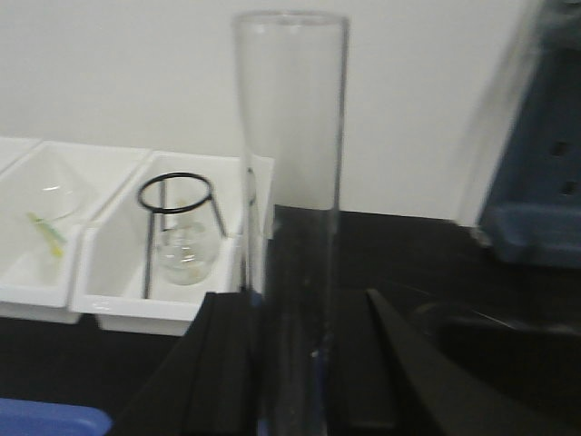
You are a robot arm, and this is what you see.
Find the depth of the spot at (323, 286). [metres] A rough figure will do. Use a full sentence. -> The range from the camera to the spot at (323, 286) is 0.09 m.
Please tell me the depth of the spot at (392, 287) as seen from the camera. [metres] A rough figure will do. Use a full sentence. -> The spot at (392, 287) lies at roughly 0.56 m from the camera.
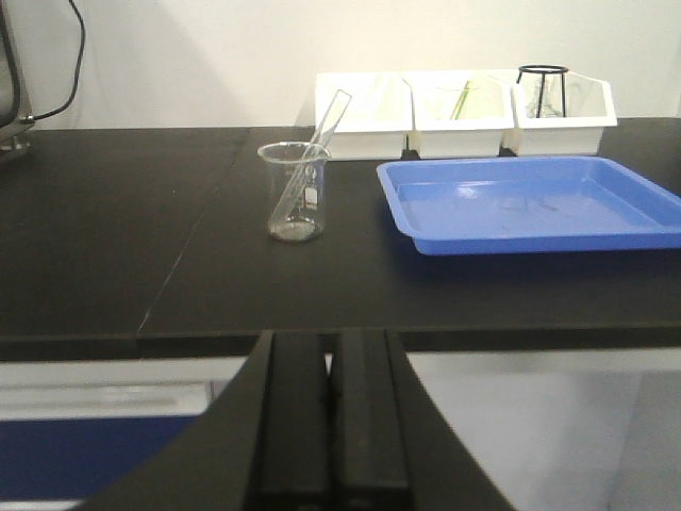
Find the depth of the spot at (574, 21). [metres] A rough figure will do. Use a full sentence. -> The range from the camera to the spot at (574, 21) is 1.02 m.
Please tell me the depth of the spot at (295, 157) as seen from the camera. [metres] A rough figure will do. Use a full sentence. -> The spot at (295, 157) lies at roughly 0.61 m from the camera.
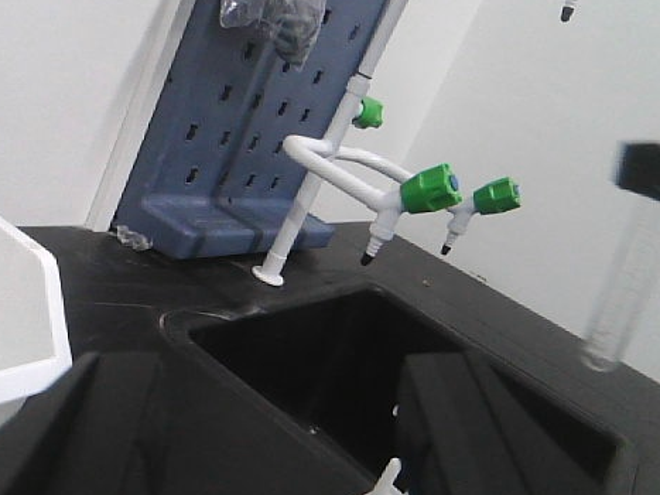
Find the depth of the spot at (426, 33). [metres] A rough figure will do. Use a full sentence. -> The range from the camera to the spot at (426, 33) is 1.29 m.
Please tell me the depth of the spot at (469, 127) as seen from the camera. [metres] A rough figure will do. Use a full sentence. -> The spot at (469, 127) lies at roughly 1.45 m from the camera.
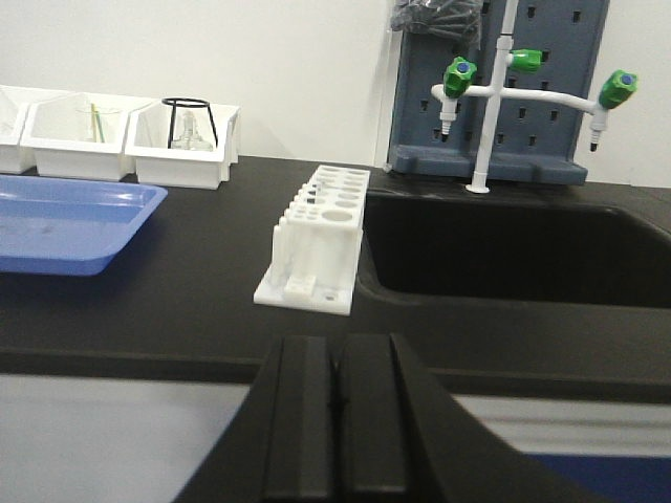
Find the depth of the spot at (236, 389). [metres] A rough figure will do. Use a full sentence. -> The range from the camera to the spot at (236, 389) is 0.44 m.
Please tell me the depth of the spot at (255, 368) as seen from the camera. [metres] A rough figure will do. Use a full sentence. -> The spot at (255, 368) lies at roughly 0.44 m from the camera.
